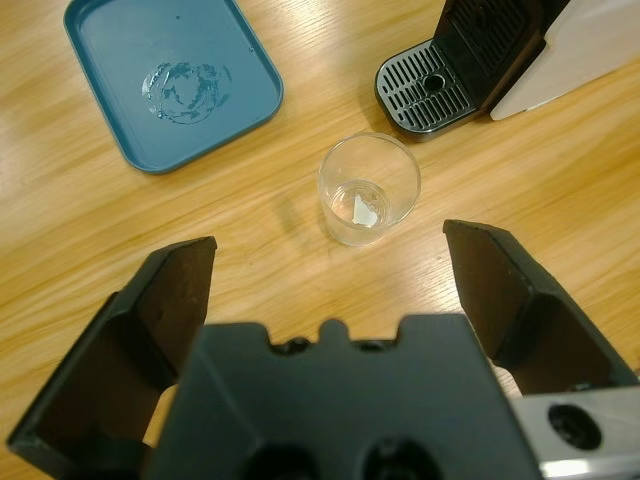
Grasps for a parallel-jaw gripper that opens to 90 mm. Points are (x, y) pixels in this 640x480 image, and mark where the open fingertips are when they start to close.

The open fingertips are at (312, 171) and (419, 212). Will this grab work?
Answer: Yes

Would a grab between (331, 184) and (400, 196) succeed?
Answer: No

